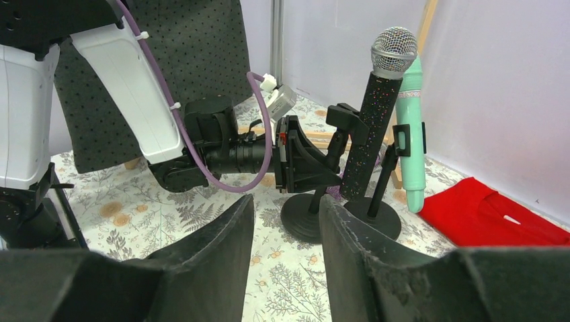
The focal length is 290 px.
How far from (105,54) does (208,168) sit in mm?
190

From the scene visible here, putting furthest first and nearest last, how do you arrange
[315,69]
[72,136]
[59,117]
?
1. [315,69]
2. [59,117]
3. [72,136]

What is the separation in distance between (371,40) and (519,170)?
1.484ft

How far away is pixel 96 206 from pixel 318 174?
42.7 centimetres

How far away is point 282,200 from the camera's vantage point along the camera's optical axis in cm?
58.0

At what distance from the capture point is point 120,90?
0.34 meters

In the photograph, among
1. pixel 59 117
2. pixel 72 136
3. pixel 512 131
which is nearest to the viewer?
pixel 72 136

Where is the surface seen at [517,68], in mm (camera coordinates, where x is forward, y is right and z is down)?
(550, 441, -185)

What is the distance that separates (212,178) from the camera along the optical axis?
16.38 inches

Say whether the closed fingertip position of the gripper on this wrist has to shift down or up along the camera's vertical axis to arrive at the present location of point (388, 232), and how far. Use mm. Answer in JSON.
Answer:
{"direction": "down", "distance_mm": 102}

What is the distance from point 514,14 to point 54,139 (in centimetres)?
100.9

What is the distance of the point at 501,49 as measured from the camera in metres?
0.56

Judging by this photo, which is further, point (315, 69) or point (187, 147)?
point (315, 69)

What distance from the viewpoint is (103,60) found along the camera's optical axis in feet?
1.02

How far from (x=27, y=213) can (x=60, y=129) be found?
14.33 inches

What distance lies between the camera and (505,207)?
1.848 ft

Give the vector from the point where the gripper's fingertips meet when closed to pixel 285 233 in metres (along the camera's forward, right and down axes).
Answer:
(0.367, -0.004, 0.104)

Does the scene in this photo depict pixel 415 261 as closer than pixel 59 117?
Yes

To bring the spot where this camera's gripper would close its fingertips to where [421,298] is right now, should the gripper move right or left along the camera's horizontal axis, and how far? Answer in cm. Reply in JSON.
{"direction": "right", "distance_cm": 2.0}

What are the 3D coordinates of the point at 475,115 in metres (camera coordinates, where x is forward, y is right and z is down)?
(0.637, 0.415, -0.109)

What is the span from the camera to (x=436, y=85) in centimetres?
67.4

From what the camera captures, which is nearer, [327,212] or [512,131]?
[327,212]

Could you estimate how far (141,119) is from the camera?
361 millimetres

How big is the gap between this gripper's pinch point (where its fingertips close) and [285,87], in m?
0.26

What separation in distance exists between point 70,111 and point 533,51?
2.701ft

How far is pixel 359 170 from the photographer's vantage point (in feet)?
1.32

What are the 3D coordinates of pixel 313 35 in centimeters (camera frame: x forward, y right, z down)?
(87.7, 7.8, -39.0)
